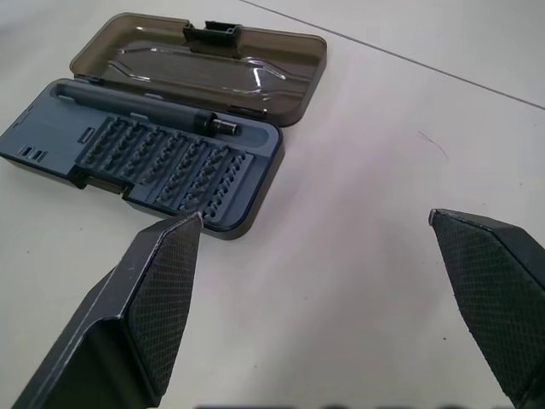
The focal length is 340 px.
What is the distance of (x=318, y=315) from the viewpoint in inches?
6.39

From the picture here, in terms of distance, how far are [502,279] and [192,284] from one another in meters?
0.074

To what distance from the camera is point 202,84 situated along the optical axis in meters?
0.255

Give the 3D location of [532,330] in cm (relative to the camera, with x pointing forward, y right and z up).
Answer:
(6.2, 4.9, -2.3)

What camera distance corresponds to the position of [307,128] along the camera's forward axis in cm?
22.4

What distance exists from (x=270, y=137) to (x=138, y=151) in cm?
8.6

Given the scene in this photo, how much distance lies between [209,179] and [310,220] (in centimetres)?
6.3

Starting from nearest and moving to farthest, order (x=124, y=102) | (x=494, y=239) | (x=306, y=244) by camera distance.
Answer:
(x=494, y=239) < (x=306, y=244) < (x=124, y=102)

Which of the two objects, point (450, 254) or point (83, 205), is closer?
point (450, 254)

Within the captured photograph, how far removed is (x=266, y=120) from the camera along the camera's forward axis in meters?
0.224

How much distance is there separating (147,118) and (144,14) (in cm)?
14.4

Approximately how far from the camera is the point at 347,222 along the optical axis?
0.185 meters

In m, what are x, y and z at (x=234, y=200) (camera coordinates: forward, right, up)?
(0.193, -0.019, 0.002)

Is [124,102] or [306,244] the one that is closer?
[306,244]

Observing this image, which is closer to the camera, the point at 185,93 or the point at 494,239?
the point at 494,239

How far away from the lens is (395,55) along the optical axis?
249mm

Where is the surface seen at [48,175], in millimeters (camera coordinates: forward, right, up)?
(226, -150, 20)

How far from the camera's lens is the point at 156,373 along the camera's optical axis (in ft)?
0.218

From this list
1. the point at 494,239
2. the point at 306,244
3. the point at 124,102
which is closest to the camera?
the point at 494,239

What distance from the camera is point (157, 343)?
0.221 ft

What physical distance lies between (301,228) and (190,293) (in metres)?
0.106

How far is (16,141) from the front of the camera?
0.786ft

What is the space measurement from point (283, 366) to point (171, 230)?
0.351 feet
